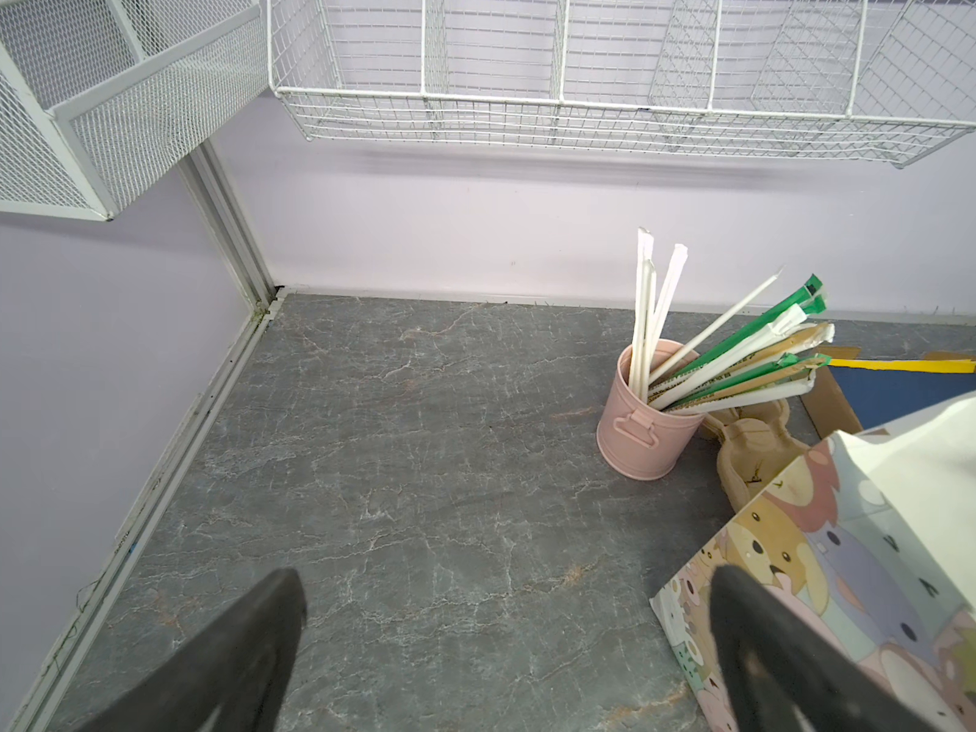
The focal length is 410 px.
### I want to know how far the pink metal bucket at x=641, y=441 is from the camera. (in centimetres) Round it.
The pink metal bucket at x=641, y=441 appears at a camera distance of 40 cm.

